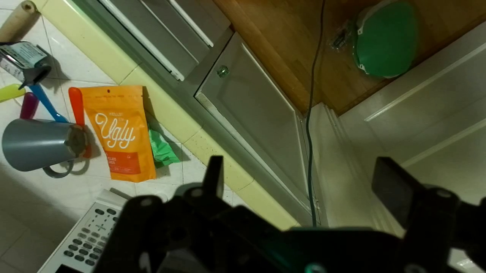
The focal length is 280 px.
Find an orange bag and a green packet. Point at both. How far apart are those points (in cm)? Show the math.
Orange bag: pixel (120, 133), depth ≈ 50.0 cm
Green packet: pixel (162, 149), depth ≈ 50.6 cm
Difference in the image plane ≈ 7.9 cm
Depth difference = 50.6 - 50.0 = 0.6 cm
Distance = √(difference in the image plane² + depth difference²) = √(7.9² + 0.6²) = 7.9 cm
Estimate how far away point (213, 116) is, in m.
0.608
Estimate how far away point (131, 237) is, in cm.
8.9
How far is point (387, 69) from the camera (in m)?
1.066
